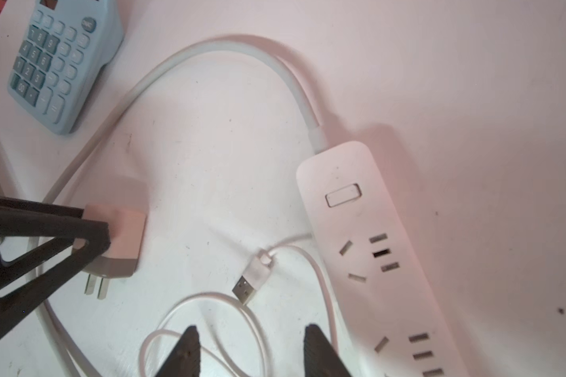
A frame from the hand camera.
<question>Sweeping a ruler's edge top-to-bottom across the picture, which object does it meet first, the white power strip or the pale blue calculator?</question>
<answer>the pale blue calculator</answer>
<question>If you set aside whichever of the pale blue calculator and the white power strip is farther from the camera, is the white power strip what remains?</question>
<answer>yes</answer>
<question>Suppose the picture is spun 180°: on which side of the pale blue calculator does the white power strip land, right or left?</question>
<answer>left</answer>
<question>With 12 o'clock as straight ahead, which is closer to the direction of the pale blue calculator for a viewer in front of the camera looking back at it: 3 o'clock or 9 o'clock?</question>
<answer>3 o'clock</answer>
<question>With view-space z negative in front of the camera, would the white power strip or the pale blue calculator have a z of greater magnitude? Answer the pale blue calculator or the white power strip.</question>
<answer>the pale blue calculator</answer>
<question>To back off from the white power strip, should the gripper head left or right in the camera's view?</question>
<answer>left</answer>
